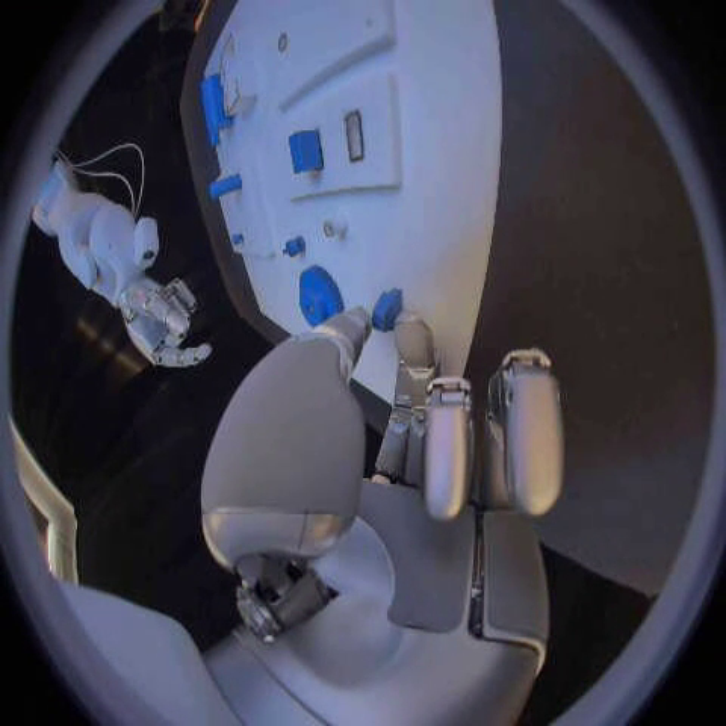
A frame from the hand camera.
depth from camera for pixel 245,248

approx. 10.3 inches

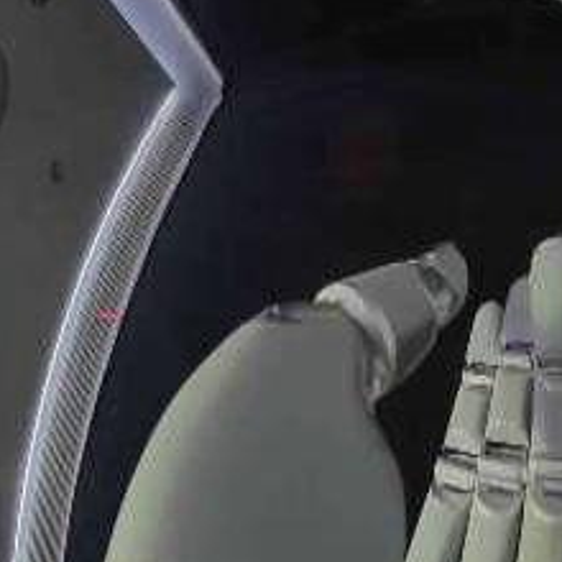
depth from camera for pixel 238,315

approx. 40.6 inches

